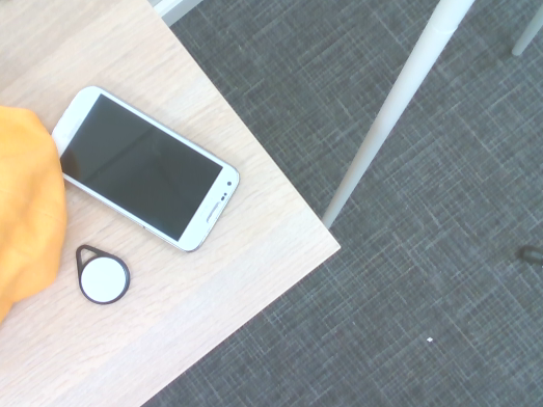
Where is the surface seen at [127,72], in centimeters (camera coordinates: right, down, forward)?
(-10.3, -9.4, 44.5)

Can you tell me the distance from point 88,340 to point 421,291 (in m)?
0.88

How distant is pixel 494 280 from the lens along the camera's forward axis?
1.22 m

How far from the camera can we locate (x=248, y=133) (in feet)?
1.47

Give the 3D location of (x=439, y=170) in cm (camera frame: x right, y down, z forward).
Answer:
(32.5, -6.4, 122.8)

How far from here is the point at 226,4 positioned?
1.24 m

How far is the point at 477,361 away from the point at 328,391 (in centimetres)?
28.5

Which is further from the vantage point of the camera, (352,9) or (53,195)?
(352,9)

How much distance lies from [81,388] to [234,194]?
0.561 ft

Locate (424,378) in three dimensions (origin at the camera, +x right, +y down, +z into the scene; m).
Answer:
(0.287, 0.330, 1.213)

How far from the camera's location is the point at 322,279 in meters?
1.22

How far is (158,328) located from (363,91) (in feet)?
2.93

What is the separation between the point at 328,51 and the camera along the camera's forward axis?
1238mm

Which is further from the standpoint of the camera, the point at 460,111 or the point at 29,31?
the point at 460,111

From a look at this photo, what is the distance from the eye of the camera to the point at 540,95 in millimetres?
1239

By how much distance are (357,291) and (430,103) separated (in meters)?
0.39

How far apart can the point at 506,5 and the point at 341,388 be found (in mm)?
806

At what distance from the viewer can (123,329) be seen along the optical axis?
44.2cm

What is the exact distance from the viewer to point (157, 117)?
0.45 m

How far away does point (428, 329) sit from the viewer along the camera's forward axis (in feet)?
3.99

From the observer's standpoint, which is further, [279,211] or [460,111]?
[460,111]
